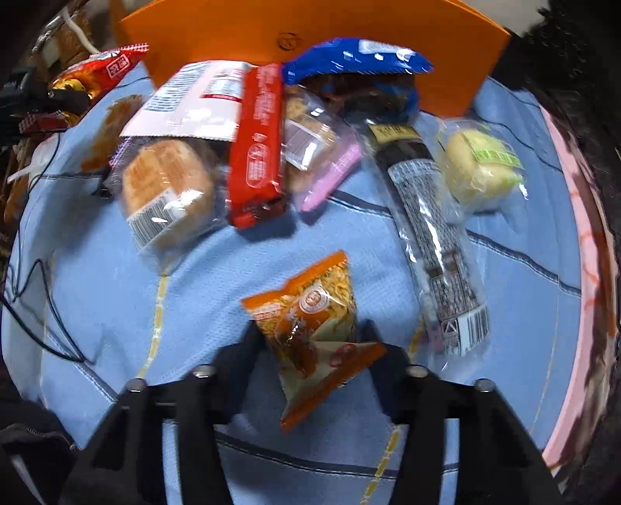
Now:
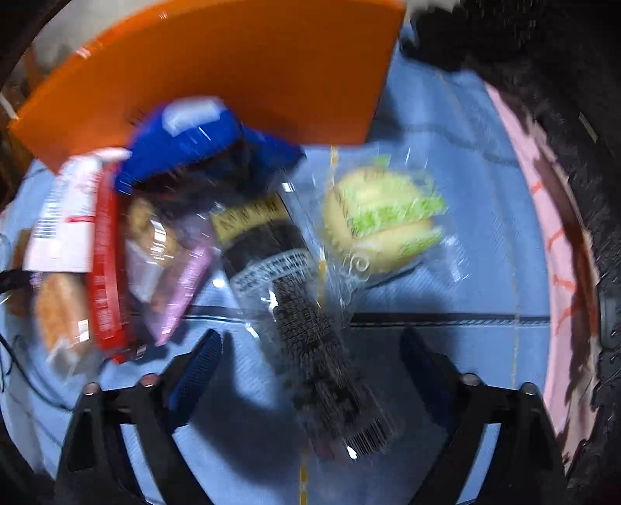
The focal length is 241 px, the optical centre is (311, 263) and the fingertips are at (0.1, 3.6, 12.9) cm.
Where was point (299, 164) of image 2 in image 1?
[418, 118]
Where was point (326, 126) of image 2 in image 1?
[439, 97]
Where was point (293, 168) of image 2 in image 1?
[415, 119]
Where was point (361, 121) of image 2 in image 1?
[464, 100]
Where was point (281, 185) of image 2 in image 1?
[413, 124]
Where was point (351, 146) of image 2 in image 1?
[452, 117]
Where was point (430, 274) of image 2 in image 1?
[504, 219]
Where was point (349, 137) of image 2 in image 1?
[454, 110]
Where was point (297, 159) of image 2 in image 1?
[417, 114]
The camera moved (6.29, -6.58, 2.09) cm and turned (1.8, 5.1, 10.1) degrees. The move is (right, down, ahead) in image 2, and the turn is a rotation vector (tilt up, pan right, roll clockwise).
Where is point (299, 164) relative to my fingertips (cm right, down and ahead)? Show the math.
In image 1: (418, 118)
Lens distortion: too large to triangulate
Estimated depth: about 15.3 cm
Right of the camera: about -0.8 cm
Down from the camera: about -6.7 cm
From the fingertips = (right, down, depth) - fingertips = (-0.8, -6.7, 15.3) - (0.1, 3.6, 12.9) = (-0.9, -10.3, 2.4) cm
If I closed now, would that point be between the fingertips? no
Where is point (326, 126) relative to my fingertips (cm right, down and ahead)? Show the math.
In image 1: (439, 97)
Lens distortion: too large to triangulate
Estimated depth: about 14.5 cm
Right of the camera: about 1.0 cm
Down from the camera: about -9.3 cm
From the fingertips = (right, down, depth) - fingertips = (1.0, -9.3, 14.5) - (0.1, 3.6, 12.9) = (0.9, -12.9, 1.6) cm
If I closed now, would that point be between the fingertips? no
